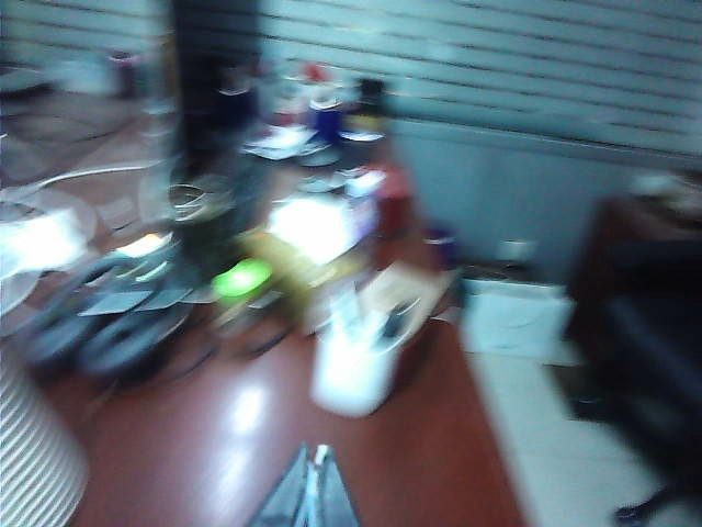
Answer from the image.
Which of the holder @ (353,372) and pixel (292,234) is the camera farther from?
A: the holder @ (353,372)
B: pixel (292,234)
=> B
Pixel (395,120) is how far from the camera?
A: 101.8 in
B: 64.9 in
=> B
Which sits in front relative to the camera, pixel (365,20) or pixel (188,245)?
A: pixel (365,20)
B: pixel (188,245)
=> B
